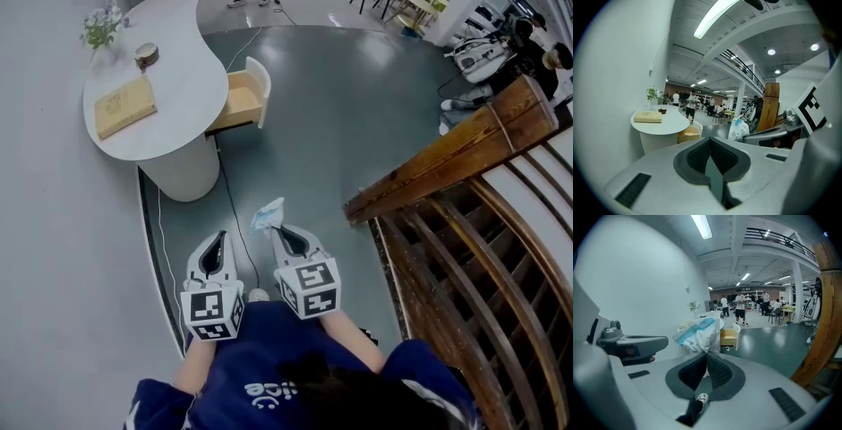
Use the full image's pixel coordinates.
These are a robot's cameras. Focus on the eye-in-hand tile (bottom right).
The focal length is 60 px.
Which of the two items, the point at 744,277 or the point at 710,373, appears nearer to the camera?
the point at 710,373

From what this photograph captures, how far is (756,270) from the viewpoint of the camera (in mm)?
2609

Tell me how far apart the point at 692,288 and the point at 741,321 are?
2876 mm

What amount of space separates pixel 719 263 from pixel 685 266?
6.842 feet

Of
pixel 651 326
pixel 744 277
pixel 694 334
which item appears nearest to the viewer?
pixel 694 334

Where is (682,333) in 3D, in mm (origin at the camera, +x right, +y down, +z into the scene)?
(-47, 21, 118)

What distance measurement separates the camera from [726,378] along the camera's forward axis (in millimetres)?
59

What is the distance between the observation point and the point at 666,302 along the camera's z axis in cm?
66.3

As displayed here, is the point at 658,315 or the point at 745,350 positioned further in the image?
the point at 745,350

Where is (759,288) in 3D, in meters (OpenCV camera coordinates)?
(4.536, -2.967, 4.421)

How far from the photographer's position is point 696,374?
0.079 meters

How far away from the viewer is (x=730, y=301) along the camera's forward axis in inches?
189.91

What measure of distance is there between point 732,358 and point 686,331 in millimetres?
89

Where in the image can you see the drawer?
(728, 337)

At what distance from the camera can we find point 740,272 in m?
3.000

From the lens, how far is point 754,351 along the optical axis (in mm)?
1051

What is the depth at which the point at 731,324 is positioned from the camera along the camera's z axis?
10.093 feet

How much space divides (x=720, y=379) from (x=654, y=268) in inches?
36.62
